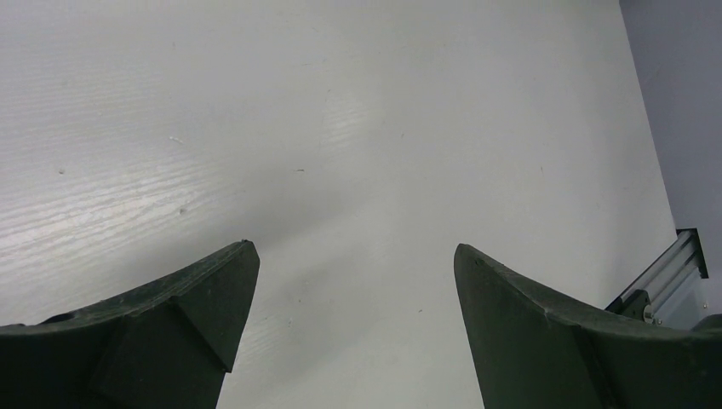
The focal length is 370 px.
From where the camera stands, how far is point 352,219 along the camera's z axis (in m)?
0.316

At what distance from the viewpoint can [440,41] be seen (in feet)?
1.244

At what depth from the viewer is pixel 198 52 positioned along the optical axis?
263mm

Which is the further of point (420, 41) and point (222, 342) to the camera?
point (420, 41)

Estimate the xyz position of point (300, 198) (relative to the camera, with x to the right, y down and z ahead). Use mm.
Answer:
(-52, -9, 294)

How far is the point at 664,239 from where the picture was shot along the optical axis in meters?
0.594

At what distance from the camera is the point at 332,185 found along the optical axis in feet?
1.011

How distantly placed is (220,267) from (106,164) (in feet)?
0.576

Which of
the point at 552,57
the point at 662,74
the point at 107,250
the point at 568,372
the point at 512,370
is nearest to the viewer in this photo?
the point at 568,372

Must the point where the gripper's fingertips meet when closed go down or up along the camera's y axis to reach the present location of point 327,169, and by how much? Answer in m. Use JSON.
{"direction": "up", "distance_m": 0.049}

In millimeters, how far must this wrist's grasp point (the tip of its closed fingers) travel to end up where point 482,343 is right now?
60

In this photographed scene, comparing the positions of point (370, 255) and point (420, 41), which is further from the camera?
point (420, 41)

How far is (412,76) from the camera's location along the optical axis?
14.10 inches

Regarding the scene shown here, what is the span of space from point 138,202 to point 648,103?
2.445 feet

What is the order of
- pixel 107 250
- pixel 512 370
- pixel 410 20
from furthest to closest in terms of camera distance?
pixel 410 20 > pixel 107 250 > pixel 512 370

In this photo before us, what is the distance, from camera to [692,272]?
63.8 cm

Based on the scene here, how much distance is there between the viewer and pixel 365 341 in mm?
314

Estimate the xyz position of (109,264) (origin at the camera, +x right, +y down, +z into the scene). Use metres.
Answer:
(-0.161, 0.035, 0.229)

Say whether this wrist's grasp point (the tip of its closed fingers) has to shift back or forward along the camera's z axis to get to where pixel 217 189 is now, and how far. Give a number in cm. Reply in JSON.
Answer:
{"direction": "forward", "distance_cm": 11.4}

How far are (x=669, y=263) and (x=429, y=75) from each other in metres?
0.538

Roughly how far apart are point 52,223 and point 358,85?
0.790ft

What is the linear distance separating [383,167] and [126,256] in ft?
0.683

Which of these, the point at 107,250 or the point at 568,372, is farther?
the point at 107,250

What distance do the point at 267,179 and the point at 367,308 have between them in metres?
0.136

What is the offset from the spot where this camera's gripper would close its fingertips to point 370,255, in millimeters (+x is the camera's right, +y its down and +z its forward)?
(9, 24, 173)

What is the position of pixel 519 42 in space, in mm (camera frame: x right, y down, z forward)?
(186, -201, 443)

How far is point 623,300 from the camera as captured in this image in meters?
0.521
